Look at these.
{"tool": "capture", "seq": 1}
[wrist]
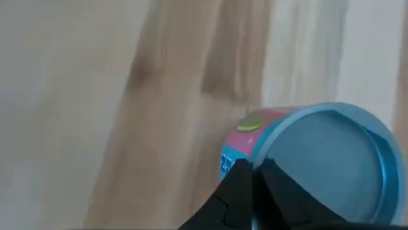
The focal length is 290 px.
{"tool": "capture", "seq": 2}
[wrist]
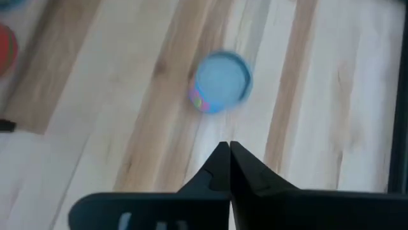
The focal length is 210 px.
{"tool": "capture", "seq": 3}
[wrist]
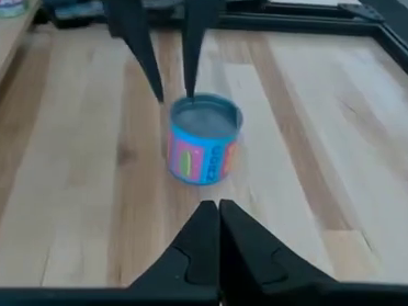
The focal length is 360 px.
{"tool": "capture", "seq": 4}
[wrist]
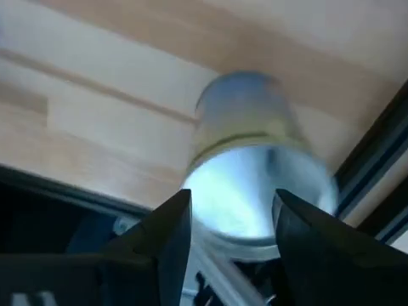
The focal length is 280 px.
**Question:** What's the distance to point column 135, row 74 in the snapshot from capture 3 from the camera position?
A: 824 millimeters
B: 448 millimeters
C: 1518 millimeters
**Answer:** B: 448 millimeters

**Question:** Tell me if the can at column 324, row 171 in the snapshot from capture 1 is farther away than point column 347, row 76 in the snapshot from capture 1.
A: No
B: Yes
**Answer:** A: No

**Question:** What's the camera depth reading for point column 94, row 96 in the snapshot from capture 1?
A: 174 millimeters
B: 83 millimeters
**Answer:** A: 174 millimeters

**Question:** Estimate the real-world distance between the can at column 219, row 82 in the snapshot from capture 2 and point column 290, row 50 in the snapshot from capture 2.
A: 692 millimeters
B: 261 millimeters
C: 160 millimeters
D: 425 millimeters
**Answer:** C: 160 millimeters

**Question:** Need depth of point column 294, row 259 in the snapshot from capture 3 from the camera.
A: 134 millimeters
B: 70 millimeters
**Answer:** B: 70 millimeters

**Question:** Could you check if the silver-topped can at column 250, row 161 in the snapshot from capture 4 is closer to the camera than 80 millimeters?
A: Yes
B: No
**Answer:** B: No

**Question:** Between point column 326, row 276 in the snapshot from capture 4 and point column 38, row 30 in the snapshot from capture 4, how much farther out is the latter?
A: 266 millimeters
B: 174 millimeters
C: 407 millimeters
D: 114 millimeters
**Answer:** D: 114 millimeters

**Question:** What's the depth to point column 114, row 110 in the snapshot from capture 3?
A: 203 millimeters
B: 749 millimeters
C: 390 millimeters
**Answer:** C: 390 millimeters

